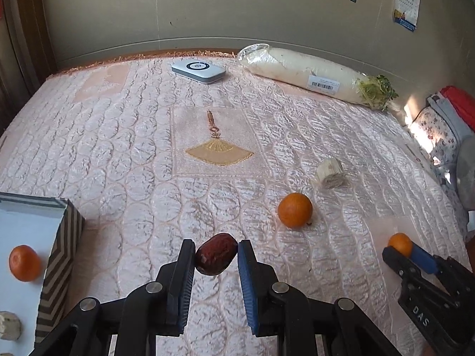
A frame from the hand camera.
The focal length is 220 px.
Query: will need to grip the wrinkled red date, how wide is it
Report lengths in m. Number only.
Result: 0.02
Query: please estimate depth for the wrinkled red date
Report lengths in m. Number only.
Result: 0.12
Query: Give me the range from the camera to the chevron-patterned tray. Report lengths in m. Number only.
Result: 0.18
